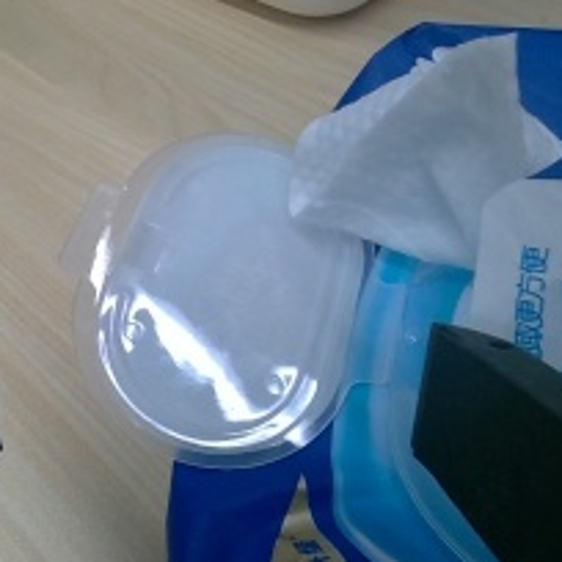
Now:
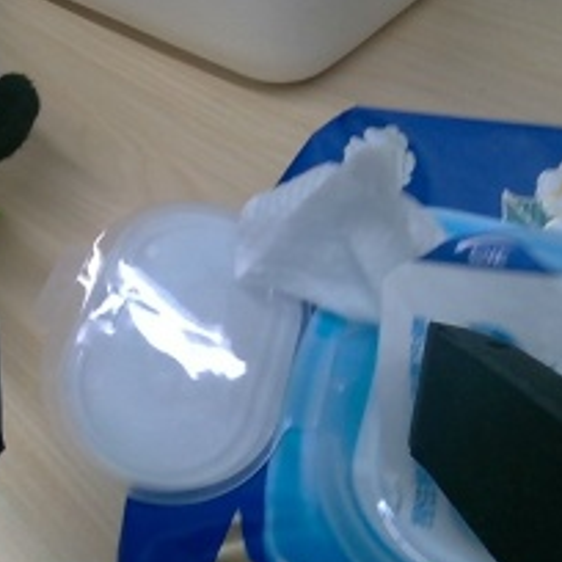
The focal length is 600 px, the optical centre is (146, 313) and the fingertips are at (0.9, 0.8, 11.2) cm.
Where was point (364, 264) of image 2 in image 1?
[448, 193]
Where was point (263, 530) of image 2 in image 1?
[332, 498]
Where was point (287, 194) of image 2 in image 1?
[357, 113]
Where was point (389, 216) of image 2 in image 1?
[489, 129]
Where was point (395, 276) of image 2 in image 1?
[500, 199]
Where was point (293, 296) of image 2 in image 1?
[355, 236]
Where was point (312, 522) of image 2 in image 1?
[388, 488]
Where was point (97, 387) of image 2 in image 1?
[135, 341]
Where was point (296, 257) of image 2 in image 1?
[363, 189]
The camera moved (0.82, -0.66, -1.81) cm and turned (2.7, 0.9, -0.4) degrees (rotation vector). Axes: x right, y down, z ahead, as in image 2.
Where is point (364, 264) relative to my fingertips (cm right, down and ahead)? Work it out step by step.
Same point in image 1: (448, 193)
Lens distortion: small
With the camera's turn undone = (448, 193) rotated by (-2.7, -0.9, 0.4) degrees = (435, 225)
Parallax in x = 435 − 364 = 71 px
Pixels from centre = 435 − 146 = 289 px
Depth = (focal length × move right − pixels from centre × move ahead) / parallax = (600 × 0.82 − 289 × (-1.81)) / 71 = (492 − (-523.09)) / 71 = 1015.09 / 71 = 14.3 cm
Right of the camera = (x − centre x) × depth / focal length = (364 − 146) × 14.3 / 600 = 5.2 cm
Down from the camera = (y − centre y) × depth / focal length = (264 − 313) × 14.3 / 600 = -1.2 cm
From the fingertips = (right, down, depth) − fingertips = (5.2, -1.2, 14.3) − (0.9, 0.8, 11.2) = (4.3, -2.0, 3.1) cm
Would the fingertips close on that exact spot? no
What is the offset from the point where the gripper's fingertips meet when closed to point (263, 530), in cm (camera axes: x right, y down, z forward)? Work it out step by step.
Same point in image 1: (332, 498)
Lens distortion: small
With the camera's turn undone = (332, 498) rotated by (-2.7, -0.9, 0.4) degrees = (323, 530)
Parallax in x = 323 − 263 = 60 px
Pixels from centre = 323 − 146 = 177 px
Depth = (focal length × move right − pixels from centre × move ahead) / parallax = (600 × 0.82 − 177 × (-1.81)) / 60 = (492 − (-320.37)) / 60 = 812.37 / 60 = 13.5 cm
Right of the camera = (x − centre x) × depth / focal length = (263 − 146) × 13.5 / 600 = 2.6 cm
Down from the camera = (y − centre y) × depth / focal length = (530 − 313) × 13.5 / 600 = 4.9 cm
From the fingertips = (right, down, depth) − fingertips = (2.6, 4.9, 13.5) − (0.9, 0.8, 11.2) = (1.7, 4.1, 2.3) cm
Would the fingertips close on that exact spot? no
